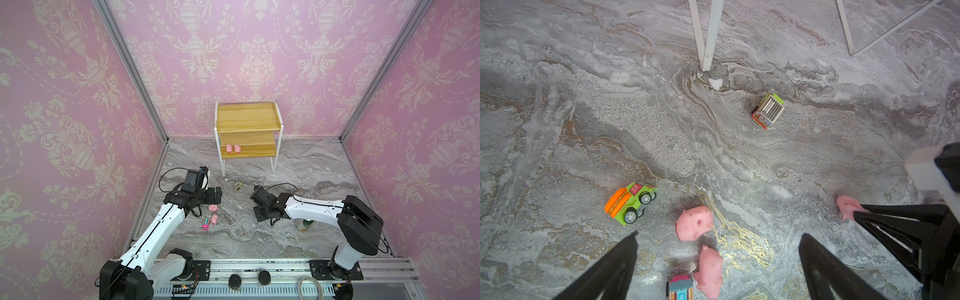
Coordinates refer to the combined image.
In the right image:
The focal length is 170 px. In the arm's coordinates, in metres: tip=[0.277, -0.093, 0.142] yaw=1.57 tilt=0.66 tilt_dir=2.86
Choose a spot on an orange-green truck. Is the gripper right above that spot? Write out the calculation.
Orange-green truck: at (629, 203)
Going straight down, the gripper lands at: (698, 208)
Offset right in the picture ≈ -0.076 m
Offset up in the picture ≈ 0.008 m
Picture right, in the arm's axes = (cos(yaw), sin(yaw)) = (cos(1.57), sin(1.57)) = (0.001, 1.000)
Picture up, in the arm's axes = (-sin(yaw), cos(yaw)) = (-1.000, 0.001)
Move = offset right × picture right + offset up × picture up = -0.076 × (0.001, 1.000) + 0.008 × (-1.000, 0.001) = (-0.008, -0.076) m
New position = tip + move = (0.277, -0.093) + (-0.008, -0.076) = (0.269, -0.169) m
Distance to move = √((-0.008)² + (-0.076)²) = 0.076 m
Lined up (within 0.02 m)? 0.076 ≥ 0.02, so no
